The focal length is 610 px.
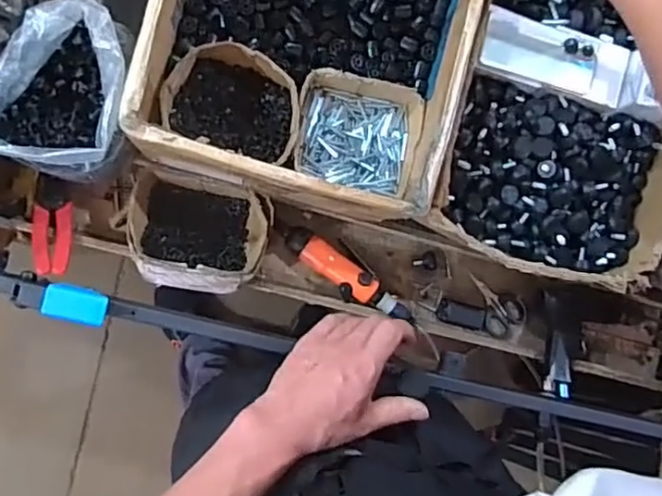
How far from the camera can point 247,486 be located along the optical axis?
19.64 inches

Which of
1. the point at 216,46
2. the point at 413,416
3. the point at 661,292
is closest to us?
the point at 413,416

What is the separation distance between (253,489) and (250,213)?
0.413 m

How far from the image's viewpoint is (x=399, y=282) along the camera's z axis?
0.898 m

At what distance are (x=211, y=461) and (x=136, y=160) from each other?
460 mm

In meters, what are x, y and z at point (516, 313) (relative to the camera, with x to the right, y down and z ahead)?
(0.279, 0.098, 0.921)

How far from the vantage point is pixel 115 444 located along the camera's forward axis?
1448mm

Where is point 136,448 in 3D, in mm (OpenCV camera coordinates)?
(-464, 477, 1450)

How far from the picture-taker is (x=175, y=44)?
760mm

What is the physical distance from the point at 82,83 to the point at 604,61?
65.8 centimetres

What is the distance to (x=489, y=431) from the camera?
151.9 cm

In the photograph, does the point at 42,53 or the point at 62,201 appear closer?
the point at 42,53

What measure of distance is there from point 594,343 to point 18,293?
2.665 ft

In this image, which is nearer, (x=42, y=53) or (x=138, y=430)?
(x=42, y=53)

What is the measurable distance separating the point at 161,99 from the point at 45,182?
0.727ft

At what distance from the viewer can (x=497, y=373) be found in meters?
1.635

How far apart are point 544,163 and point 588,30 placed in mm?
195

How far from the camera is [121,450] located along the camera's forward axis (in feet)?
4.746

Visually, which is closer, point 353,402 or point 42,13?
point 353,402

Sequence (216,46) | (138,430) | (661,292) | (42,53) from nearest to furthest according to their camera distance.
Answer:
(42,53) < (216,46) < (661,292) < (138,430)

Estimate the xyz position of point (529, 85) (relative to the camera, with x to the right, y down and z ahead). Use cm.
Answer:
(26.3, -21.5, 81.3)

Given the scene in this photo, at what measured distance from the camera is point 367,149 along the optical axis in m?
0.805

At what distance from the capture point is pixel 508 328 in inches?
36.62
